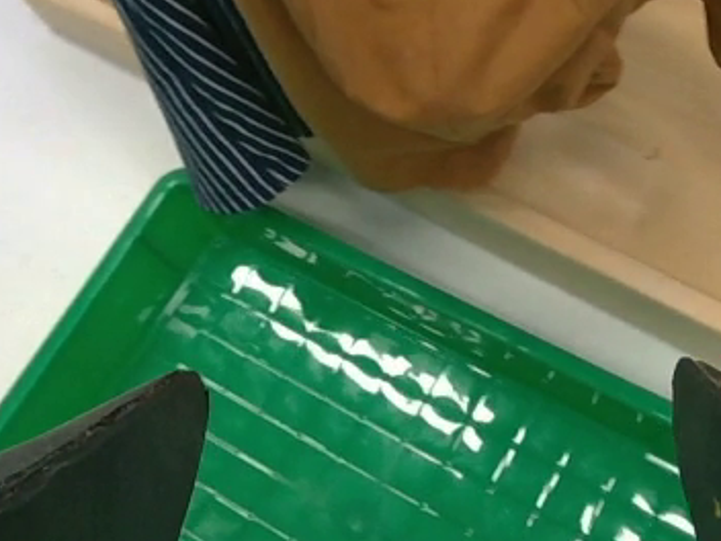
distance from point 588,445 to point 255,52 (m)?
Around 0.261 meters, point to point.

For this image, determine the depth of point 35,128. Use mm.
That's 586 millimeters.

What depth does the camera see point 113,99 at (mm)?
Approximately 582 millimeters.

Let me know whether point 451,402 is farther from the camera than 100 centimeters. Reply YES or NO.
NO.

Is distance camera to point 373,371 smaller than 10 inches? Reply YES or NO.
NO.

